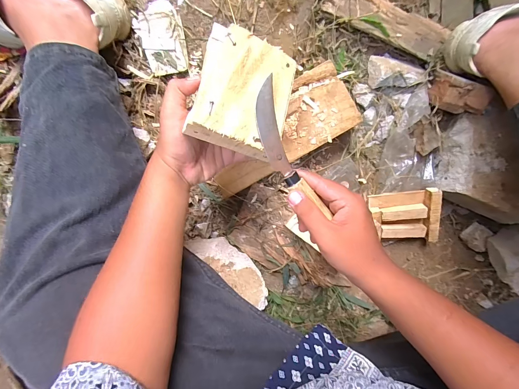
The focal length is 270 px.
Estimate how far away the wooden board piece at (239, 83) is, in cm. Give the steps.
Edge pixels: (258, 37), (227, 148)
Physical span ~ 13.4 cm
Span in the image = sqrt((258 - 227)**2 + (148 - 37)**2) = 115 px
Depth = focal length * physical span / span in the image = 270 * 13.4 / 115 = 31.5 cm
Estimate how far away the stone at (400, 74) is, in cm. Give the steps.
Edge pixels: (368, 77), (426, 74)
Physical span ~ 10.5 cm
Span in the image = sqrt((426 - 368)**2 + (77 - 74)**2) = 58 px
Depth = focal length * physical span / span in the image = 270 * 10.5 / 58 = 48.9 cm
